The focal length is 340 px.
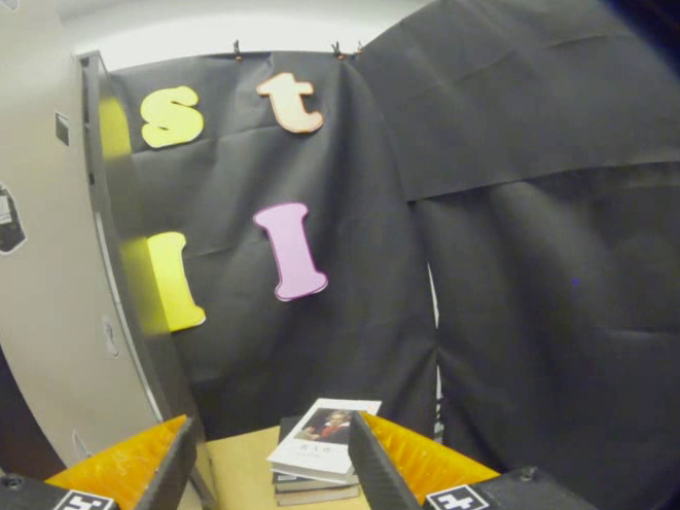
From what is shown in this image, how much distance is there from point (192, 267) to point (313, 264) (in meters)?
0.328

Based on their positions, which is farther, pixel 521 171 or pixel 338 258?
pixel 338 258

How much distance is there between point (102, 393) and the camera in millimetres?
215

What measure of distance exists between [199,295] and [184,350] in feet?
0.549

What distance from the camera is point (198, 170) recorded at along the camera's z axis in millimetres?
853

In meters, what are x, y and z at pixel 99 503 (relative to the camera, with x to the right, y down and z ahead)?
(-0.058, 0.073, 0.044)

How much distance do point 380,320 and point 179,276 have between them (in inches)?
23.39

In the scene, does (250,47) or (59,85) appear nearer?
(59,85)

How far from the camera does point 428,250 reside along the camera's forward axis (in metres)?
1.045

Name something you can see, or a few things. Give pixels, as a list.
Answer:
- black cloth wall (578,276)

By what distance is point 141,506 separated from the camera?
5.4 centimetres

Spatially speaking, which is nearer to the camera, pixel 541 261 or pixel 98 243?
pixel 98 243

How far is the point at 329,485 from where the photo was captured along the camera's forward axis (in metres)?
0.453

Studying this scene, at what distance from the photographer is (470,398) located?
37.36 inches

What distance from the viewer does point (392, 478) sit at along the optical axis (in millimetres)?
85

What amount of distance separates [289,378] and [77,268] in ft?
2.385

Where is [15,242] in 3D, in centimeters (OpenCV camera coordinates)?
(-21.2, -2.0, 14.2)

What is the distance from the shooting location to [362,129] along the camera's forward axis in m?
1.069
